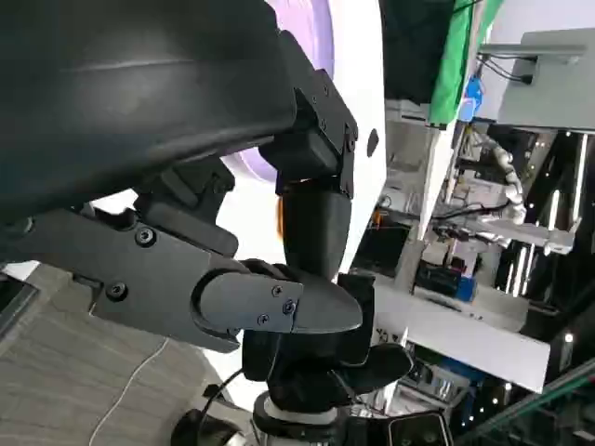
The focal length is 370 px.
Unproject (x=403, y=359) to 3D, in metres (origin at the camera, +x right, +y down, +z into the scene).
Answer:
(0.064, 0.085, 0.230)

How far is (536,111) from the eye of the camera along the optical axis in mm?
1187

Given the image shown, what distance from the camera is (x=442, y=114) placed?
3.170ft

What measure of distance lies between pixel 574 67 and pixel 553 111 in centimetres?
19.6

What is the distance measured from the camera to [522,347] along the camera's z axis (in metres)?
2.379

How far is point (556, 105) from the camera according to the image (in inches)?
46.08

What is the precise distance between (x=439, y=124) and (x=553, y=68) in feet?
2.005

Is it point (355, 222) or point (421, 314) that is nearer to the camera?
point (355, 222)

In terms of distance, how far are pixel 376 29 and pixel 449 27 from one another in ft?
1.036

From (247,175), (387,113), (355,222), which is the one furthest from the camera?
(387,113)

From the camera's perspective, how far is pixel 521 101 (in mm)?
1230

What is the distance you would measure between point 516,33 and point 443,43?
138.4cm

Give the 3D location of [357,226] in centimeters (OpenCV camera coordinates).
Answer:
(11.9, 0.4, 79.3)

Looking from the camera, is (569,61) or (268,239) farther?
(569,61)

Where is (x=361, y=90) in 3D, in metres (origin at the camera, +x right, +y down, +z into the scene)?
(0.099, -0.226, 0.614)

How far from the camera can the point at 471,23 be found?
2.714ft

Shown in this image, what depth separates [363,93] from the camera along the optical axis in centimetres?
63.3

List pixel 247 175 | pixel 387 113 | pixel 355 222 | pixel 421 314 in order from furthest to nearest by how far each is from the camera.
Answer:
pixel 421 314 → pixel 387 113 → pixel 355 222 → pixel 247 175

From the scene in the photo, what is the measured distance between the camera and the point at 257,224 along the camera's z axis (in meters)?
0.411

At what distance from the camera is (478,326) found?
2.526 meters

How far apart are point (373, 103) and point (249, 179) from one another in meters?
0.413

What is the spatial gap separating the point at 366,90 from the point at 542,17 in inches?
68.20

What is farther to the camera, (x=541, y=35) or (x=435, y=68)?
(x=541, y=35)
